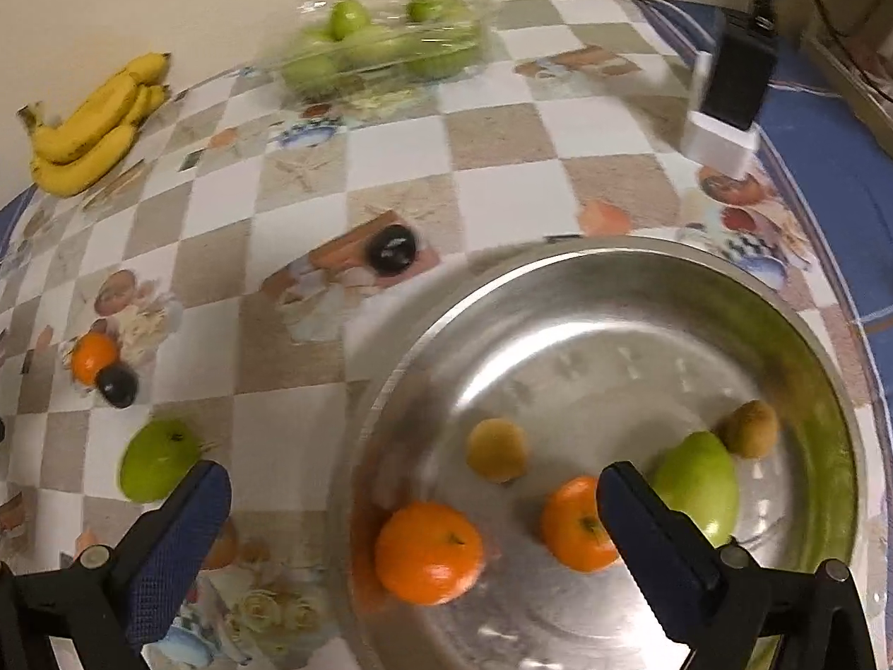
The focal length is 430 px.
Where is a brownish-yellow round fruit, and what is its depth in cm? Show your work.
Position in the image: (497, 446)
Edge pixels: (466, 450), (528, 450)
Apparent size = 528 - 466 = 62 px
Physical size: about 2.4 cm
Depth = focal length * physical size / apparent size = 430 * 2.4 / 62 = 16.6 cm
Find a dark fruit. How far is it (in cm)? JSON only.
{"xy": [116, 382], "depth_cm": 22.0}
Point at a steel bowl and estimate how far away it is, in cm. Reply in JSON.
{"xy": [622, 347], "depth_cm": 18.2}
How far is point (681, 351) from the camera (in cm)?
17.4
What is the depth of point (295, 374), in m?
0.215
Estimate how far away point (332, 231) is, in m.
0.247
